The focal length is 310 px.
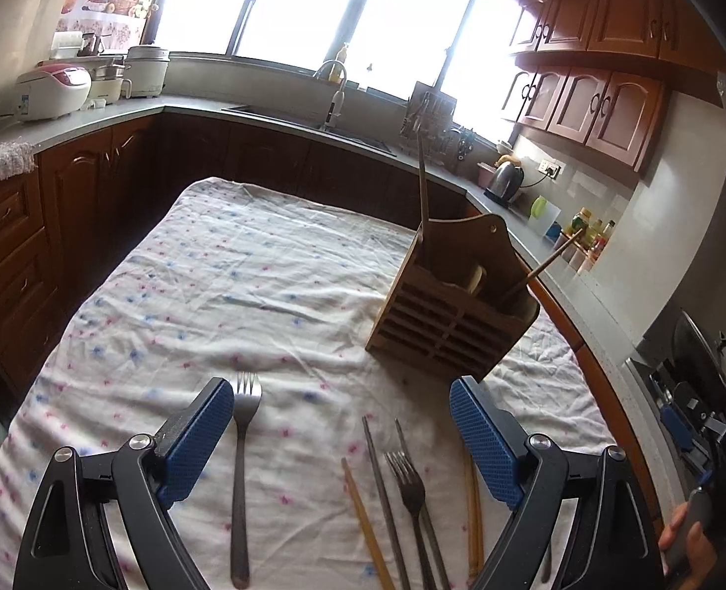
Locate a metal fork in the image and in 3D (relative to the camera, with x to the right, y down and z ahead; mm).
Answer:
(240, 475), at (-87, 133, 182)

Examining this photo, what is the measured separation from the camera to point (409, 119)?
1.413 m

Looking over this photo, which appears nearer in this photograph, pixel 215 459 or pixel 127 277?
pixel 215 459

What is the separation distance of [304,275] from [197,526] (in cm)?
32.2

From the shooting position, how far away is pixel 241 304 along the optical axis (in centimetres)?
31.9

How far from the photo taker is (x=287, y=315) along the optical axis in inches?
13.15

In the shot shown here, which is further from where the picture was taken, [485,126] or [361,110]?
[485,126]

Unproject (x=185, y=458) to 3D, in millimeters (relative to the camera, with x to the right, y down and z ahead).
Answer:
(-50, 47, 68)

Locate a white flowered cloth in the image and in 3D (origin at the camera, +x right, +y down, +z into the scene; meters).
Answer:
(234, 279), at (-0.155, -0.019, 0.346)

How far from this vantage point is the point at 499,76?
59.17 inches

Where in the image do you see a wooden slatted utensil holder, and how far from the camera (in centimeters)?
(446, 313), 29.5 centimeters

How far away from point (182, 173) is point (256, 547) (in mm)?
1433

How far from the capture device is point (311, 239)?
488mm

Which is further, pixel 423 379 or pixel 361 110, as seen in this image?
pixel 361 110

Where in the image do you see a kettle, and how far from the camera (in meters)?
(505, 180), 1.319 meters

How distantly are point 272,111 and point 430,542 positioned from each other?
1810 mm

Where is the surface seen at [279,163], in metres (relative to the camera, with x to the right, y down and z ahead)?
(-0.341, -0.553, 1.165)

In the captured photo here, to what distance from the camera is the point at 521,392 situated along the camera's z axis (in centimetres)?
38.2

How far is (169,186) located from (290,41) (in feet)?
3.930

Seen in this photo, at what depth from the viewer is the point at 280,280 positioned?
1.242 feet

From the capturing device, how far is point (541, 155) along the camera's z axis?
4.993 ft
